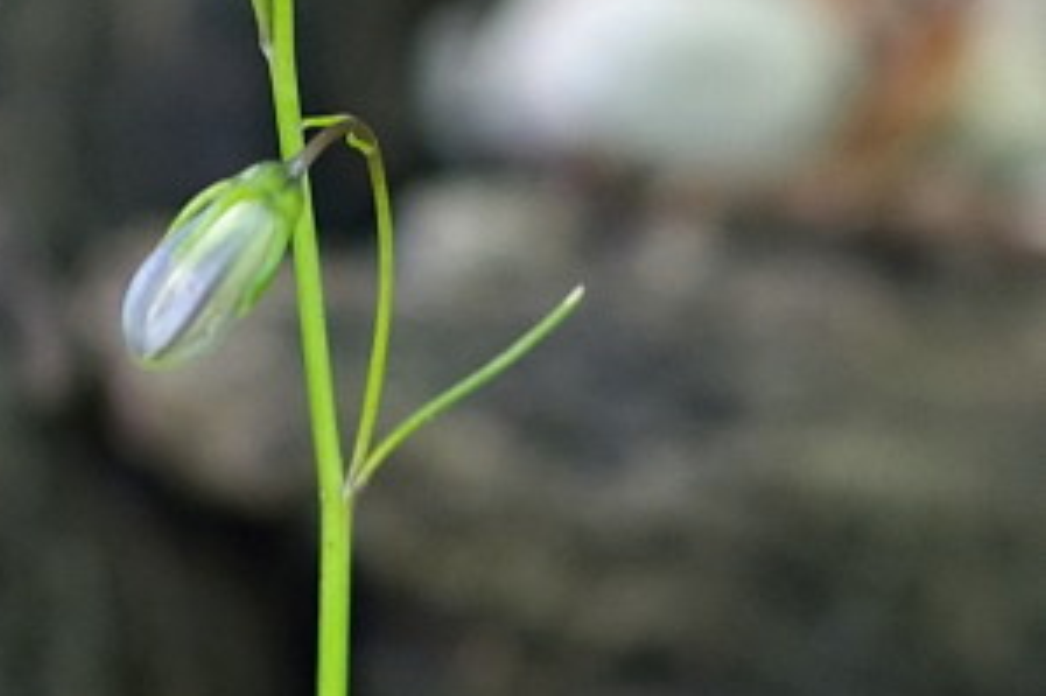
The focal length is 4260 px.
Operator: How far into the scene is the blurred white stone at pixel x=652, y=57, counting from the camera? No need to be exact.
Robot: 28cm
